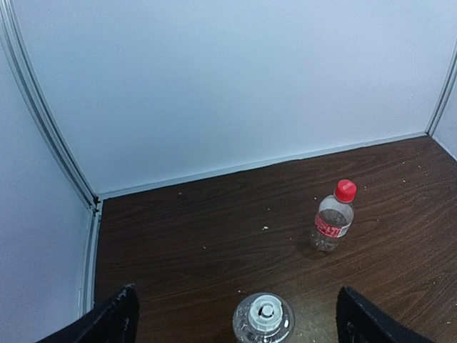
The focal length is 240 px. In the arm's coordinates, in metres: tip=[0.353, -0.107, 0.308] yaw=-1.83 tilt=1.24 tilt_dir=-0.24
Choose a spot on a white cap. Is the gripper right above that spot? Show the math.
White cap: pixel (265, 311)
Going straight down, the gripper lands: below the picture
Offset right in the picture: about 0.019 m
Offset up in the picture: about 0.028 m
Picture right, in the arm's axes = (cos(yaw), sin(yaw)) = (cos(-1.83), sin(-1.83)) = (-0.256, -0.967)
Picture up, in the arm's axes = (-sin(yaw), cos(yaw)) = (0.967, -0.256)
Move = offset right * picture right + offset up * picture up = 0.019 * (-0.256, -0.967) + 0.028 * (0.967, -0.256) = (0.022, -0.026) m
Target = tip + move = (0.353, -0.107) + (0.022, -0.026) = (0.375, -0.133) m
Length of the move = sqrt(0.022^2 + (-0.026)^2) = 0.034 m
Lined up (within 0.02 m)? 0.034 >= 0.02, so no
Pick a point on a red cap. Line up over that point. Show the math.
Red cap: pixel (346, 189)
Going straight down, the gripper lands: below the picture
Offset right in the picture: about 0.151 m
Offset up in the picture: about 0.195 m
Picture right, in the arm's axes = (cos(yaw), sin(yaw)) = (cos(-1.83), sin(-1.83)) = (-0.256, -0.967)
Picture up, in the arm's axes = (-sin(yaw), cos(yaw)) = (0.967, -0.256)
Move = offset right * picture right + offset up * picture up = 0.151 * (-0.256, -0.967) + 0.195 * (0.967, -0.256) = (0.150, -0.196) m
Target = tip + move = (0.353, -0.107) + (0.150, -0.196) = (0.503, -0.303) m
Length of the move = sqrt(0.150^2 + (-0.196)^2) = 0.247 m
Lined up to begin with (within 0.02 m)? 0.247 >= 0.02, so no
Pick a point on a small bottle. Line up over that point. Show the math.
Small bottle: pixel (333, 219)
Going straight down, the gripper lands: below the picture
Offset right in the picture: about 0.140 m
Offset up in the picture: about 0.181 m
Picture right, in the arm's axes = (cos(yaw), sin(yaw)) = (cos(-1.83), sin(-1.83)) = (-0.256, -0.967)
Picture up, in the arm's axes = (-sin(yaw), cos(yaw)) = (0.967, -0.256)
Move = offset right * picture right + offset up * picture up = 0.140 * (-0.256, -0.967) + 0.181 * (0.967, -0.256) = (0.139, -0.182) m
Target = tip + move = (0.353, -0.107) + (0.139, -0.182) = (0.492, -0.289) m
Length of the move = sqrt(0.139^2 + (-0.182)^2) = 0.229 m
Lined up to begin with (within 0.02 m)? 0.229 >= 0.02, so no
